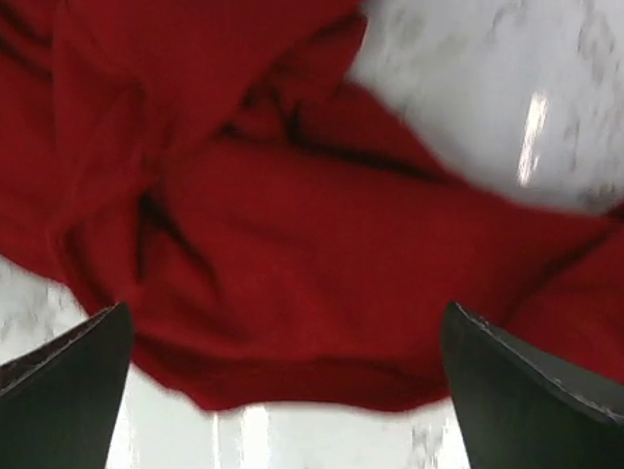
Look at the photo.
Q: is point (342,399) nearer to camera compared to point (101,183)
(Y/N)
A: N.
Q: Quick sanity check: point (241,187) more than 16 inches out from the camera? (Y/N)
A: N.
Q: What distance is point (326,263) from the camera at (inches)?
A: Roughly 9 inches from the viewpoint.
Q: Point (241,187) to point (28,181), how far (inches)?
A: Roughly 4 inches in a straight line.
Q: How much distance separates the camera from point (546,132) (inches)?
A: It's 8 inches away.
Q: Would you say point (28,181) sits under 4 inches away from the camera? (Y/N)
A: N.
